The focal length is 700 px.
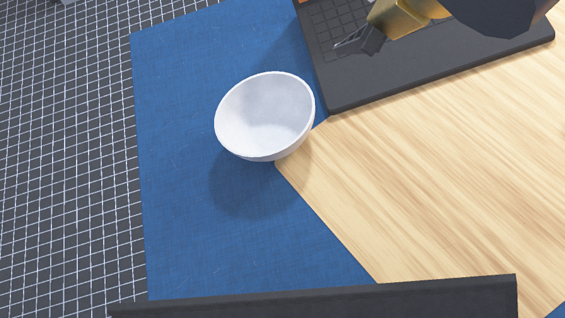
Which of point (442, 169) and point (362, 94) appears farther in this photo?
point (362, 94)

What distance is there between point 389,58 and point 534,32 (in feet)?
0.598

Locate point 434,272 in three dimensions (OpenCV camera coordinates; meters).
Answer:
(0.165, 0.123, 0.761)

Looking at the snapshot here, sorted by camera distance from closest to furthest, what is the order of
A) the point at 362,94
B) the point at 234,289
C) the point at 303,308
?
the point at 303,308 → the point at 234,289 → the point at 362,94

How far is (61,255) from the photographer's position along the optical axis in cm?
168.2

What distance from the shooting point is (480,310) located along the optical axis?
0.551m

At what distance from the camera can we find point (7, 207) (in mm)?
1812

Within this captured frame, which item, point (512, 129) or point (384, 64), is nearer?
point (512, 129)

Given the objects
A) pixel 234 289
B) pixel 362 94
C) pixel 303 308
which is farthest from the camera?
pixel 362 94

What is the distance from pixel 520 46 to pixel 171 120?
473mm

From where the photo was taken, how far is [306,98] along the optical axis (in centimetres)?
90.0

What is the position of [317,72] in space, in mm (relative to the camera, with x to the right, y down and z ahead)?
(47, -116, 945)

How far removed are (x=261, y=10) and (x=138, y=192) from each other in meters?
0.797

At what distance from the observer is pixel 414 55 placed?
3.003 feet

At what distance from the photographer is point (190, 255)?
859mm

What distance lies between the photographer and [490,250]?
2.485ft

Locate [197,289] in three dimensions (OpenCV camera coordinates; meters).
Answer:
(-0.100, 0.154, 0.830)

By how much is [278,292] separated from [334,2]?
21.98 inches

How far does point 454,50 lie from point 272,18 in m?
0.282

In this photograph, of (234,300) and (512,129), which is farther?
(512,129)

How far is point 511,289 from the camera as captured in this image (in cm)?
52.4

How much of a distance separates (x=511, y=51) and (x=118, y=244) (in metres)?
1.078

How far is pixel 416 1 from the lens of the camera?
1.720 feet
